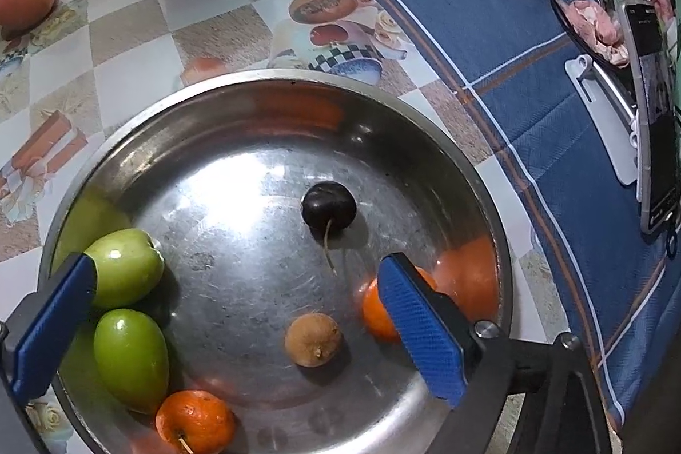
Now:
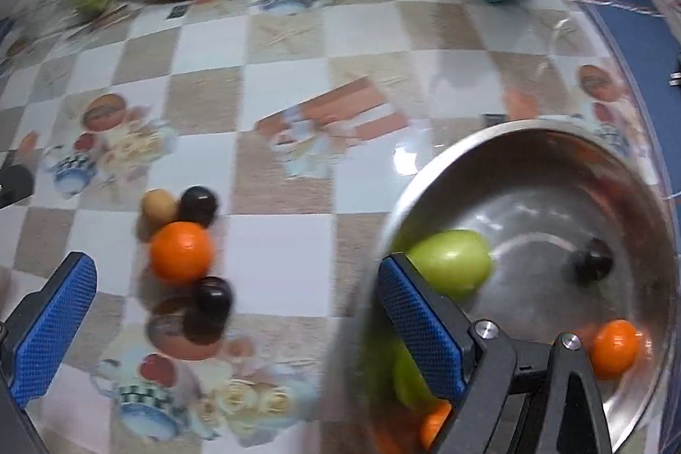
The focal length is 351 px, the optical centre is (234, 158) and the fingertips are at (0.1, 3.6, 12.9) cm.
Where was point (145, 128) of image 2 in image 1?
out of view
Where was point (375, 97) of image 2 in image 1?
[62, 127]
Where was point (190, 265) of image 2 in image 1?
out of view
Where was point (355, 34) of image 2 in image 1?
[51, 73]
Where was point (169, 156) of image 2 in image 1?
out of view
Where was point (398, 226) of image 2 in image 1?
[51, 248]
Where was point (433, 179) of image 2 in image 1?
[76, 193]
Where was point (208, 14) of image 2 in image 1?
out of view
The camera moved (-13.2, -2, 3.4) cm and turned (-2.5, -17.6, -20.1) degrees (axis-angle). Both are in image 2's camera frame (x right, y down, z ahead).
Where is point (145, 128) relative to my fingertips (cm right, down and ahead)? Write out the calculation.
Same point in image 1: out of view, so can't triangulate
Depth ≈ 28.0 cm
Right of the camera ≈ -7.3 cm
Down from the camera ≈ -2.4 cm
Offset = (right, down, depth) - fingertips = (-7.3, -2.4, 28.0) - (0.1, 3.6, 12.9) = (-7.4, -6.0, 15.1) cm
Would closing now pinch that exact spot? no
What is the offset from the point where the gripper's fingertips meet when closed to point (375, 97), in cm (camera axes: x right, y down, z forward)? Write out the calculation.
Same point in image 1: (62, 127)
Lens distortion: too large to triangulate
Depth ≈ 22.7 cm
Right of the camera ≈ 9.8 cm
Down from the camera ≈ -4.2 cm
Offset = (right, down, depth) - fingertips = (9.8, -4.2, 22.7) - (0.1, 3.6, 12.9) = (9.7, -7.8, 9.8) cm
Would closing now pinch that exact spot? no
